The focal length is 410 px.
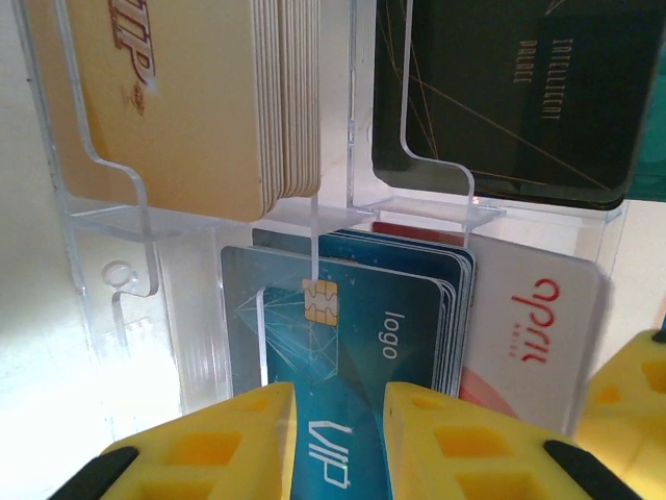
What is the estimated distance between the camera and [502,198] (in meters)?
0.088

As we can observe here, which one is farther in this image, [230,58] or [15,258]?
[15,258]

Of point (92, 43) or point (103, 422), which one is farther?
point (103, 422)

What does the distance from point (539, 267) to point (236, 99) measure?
0.066 m

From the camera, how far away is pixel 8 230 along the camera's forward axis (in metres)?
0.088

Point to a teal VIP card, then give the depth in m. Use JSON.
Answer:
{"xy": [354, 344], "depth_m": 0.092}

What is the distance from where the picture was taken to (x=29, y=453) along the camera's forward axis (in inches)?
4.01

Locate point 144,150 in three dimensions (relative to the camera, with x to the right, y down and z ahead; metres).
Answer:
(-0.036, -0.019, 0.077)

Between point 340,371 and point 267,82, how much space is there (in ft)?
0.212

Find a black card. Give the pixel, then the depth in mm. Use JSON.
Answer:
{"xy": [520, 93], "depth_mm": 81}

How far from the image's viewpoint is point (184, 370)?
0.130m

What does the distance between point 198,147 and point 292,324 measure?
0.047 metres

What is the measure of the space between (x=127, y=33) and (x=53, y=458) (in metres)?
0.106

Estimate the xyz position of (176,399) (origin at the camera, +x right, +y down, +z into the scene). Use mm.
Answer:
(-50, 48, 131)

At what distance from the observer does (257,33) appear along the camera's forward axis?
0.061 meters

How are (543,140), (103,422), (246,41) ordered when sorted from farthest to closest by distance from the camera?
(103,422) > (543,140) > (246,41)

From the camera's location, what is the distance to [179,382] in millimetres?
130

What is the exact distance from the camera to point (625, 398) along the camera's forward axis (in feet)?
0.313

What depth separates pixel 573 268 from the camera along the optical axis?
0.079 meters
